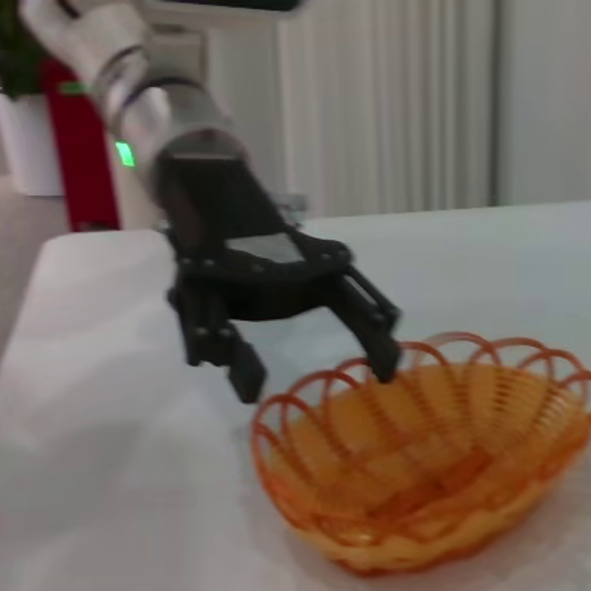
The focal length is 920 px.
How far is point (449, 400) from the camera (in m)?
0.49
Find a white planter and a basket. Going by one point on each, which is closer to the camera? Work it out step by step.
White planter: pixel (23, 118), depth ~ 303.2 cm
Basket: pixel (399, 477), depth ~ 45.3 cm
Comparison: 45.3 < 303.2
Closer: basket
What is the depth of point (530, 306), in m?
0.66
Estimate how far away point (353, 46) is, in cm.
142.3
